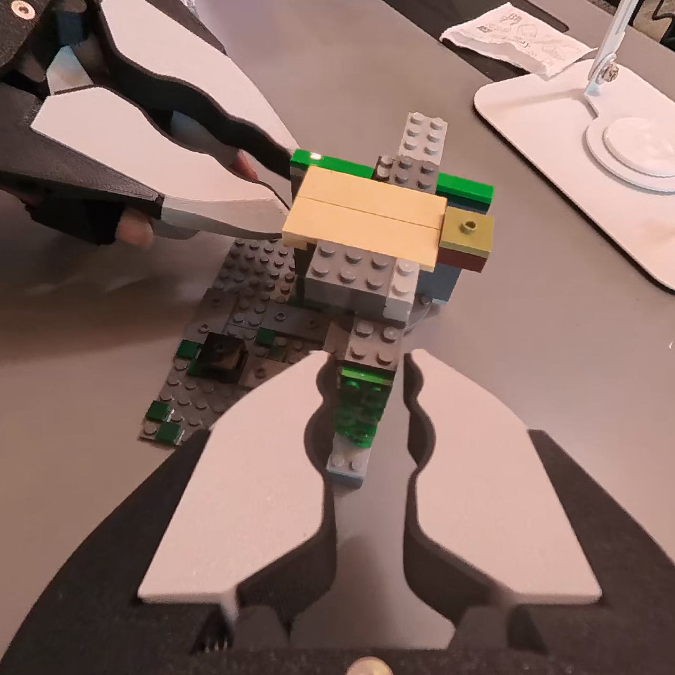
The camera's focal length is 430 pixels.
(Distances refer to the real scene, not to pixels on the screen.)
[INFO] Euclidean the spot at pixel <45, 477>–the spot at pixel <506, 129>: 34.5 cm.
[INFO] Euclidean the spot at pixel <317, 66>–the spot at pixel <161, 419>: 30.1 cm.
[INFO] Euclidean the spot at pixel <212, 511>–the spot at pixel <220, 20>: 42.4 cm.
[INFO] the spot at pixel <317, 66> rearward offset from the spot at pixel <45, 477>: 18.0 cm.
